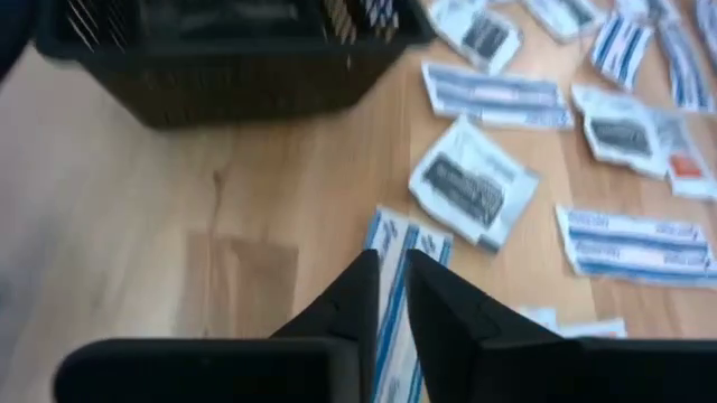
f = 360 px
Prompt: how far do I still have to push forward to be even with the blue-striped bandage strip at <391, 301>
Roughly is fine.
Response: about 2 cm

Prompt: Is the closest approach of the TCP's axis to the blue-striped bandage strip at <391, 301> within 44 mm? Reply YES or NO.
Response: YES

